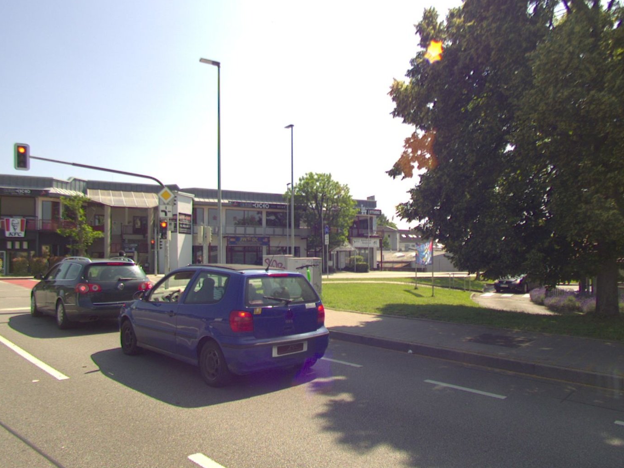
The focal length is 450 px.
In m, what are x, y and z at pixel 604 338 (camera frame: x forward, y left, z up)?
(7.55, -4.89, -1.69)

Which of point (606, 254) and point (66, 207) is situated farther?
point (66, 207)

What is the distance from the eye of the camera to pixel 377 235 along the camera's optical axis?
57858 mm

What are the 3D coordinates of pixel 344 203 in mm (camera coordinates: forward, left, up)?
(49858, -3629, 3295)

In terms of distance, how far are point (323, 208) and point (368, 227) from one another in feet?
18.2

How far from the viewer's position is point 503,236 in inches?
393

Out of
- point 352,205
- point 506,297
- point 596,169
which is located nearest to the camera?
point 596,169

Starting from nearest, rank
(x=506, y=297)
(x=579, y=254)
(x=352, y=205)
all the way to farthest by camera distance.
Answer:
(x=579, y=254)
(x=506, y=297)
(x=352, y=205)

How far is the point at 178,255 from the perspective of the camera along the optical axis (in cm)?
4403

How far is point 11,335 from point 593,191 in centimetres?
1092

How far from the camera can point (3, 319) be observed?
437 inches

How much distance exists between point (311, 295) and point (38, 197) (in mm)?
43002

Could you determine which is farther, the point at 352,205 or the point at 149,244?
the point at 352,205

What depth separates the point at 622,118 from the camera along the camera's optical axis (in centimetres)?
718

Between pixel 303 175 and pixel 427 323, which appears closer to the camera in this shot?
pixel 427 323

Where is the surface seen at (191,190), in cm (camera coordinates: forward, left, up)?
(4868, 1291, 448)

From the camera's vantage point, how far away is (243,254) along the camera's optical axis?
167 ft

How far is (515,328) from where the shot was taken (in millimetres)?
8569

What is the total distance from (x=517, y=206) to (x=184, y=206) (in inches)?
1531

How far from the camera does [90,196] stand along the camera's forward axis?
45.1m

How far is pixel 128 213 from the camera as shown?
2024 inches

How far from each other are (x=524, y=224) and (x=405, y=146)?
330 centimetres

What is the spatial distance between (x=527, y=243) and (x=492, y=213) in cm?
105
